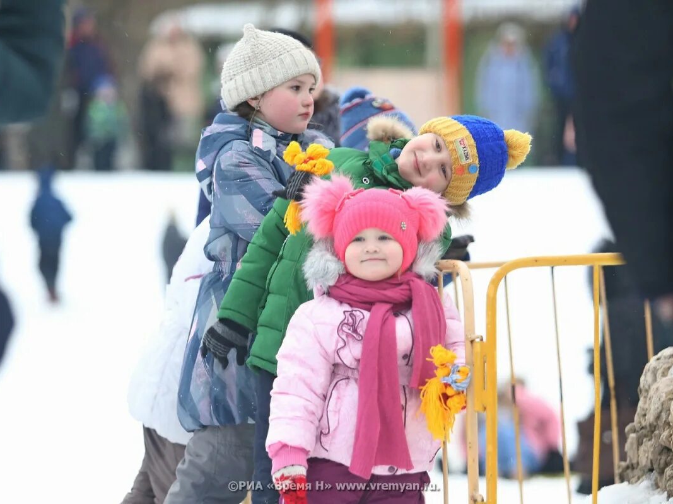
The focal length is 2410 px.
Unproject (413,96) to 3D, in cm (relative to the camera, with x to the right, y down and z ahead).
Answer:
(106, -214, 3310)

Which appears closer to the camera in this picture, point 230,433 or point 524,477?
point 230,433

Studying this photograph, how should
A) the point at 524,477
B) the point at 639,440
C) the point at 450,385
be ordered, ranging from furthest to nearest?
the point at 524,477
the point at 639,440
the point at 450,385

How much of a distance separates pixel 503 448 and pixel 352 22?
77.6ft

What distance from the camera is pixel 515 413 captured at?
781 cm

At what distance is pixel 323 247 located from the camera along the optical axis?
19.5ft

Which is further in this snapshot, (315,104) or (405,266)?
(315,104)

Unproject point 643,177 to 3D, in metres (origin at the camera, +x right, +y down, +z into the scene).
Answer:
(0.49, -0.12, 3.85)

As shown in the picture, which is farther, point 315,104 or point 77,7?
point 77,7

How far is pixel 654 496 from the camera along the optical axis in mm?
7049

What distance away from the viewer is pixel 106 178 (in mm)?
30758

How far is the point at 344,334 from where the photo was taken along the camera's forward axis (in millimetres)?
5723

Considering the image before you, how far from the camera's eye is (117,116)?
98.8ft

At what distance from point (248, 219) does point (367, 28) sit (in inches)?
1191

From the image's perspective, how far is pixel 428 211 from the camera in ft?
19.5

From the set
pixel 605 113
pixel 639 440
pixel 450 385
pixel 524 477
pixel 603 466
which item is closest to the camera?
pixel 605 113

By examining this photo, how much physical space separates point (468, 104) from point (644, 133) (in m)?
30.9

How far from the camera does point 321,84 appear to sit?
26.0 ft

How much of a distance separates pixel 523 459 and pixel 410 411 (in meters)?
7.48

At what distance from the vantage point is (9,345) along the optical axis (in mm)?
3413

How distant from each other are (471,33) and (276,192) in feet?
98.6

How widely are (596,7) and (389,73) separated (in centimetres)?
3068

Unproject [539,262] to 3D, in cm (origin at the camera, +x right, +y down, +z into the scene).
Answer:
(53, 3, 634)
